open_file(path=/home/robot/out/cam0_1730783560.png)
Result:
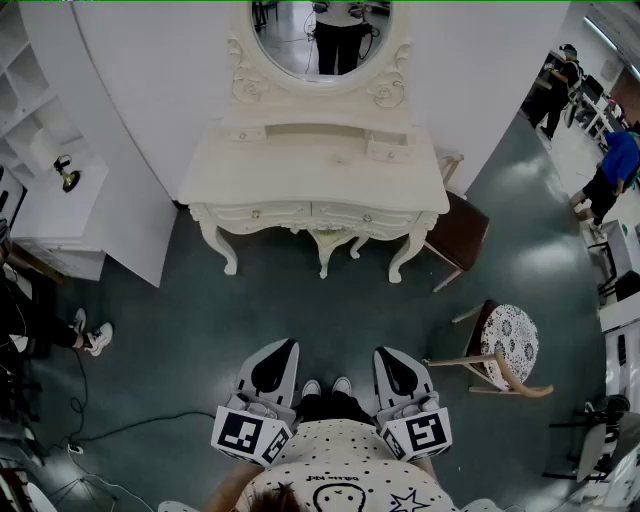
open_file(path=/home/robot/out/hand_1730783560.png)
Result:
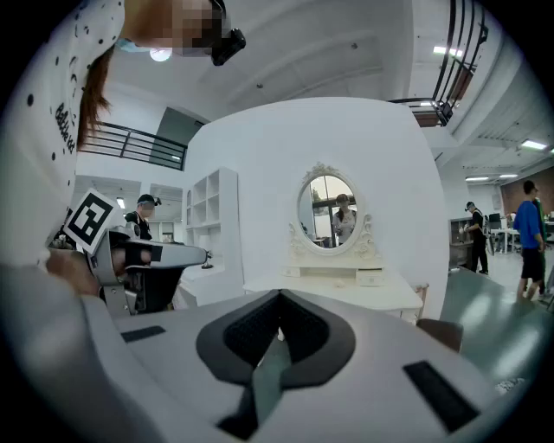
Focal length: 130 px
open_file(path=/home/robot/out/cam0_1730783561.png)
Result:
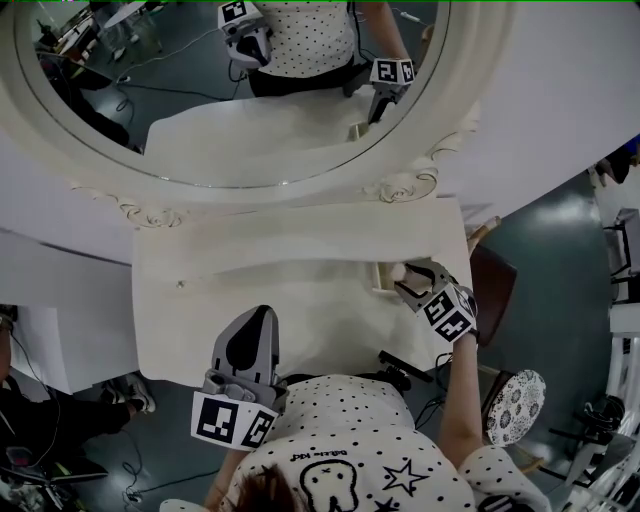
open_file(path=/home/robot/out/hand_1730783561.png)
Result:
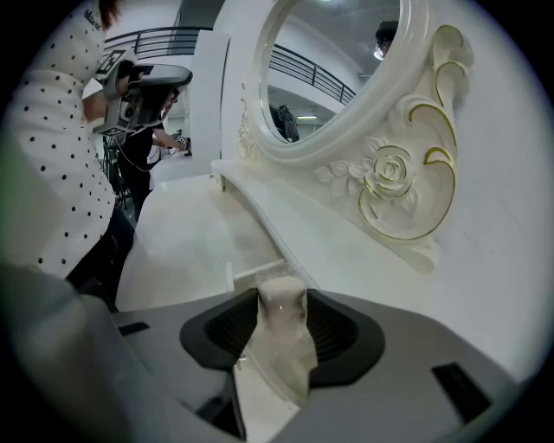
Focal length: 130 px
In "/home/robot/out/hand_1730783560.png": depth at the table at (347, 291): 23.9 in.
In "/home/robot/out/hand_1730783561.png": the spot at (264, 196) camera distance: 9.7 in.
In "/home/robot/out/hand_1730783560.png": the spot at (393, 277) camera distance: 25.6 in.
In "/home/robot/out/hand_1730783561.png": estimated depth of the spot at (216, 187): 19.3 in.
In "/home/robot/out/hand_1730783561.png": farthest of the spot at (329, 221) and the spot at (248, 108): The spot at (248, 108).
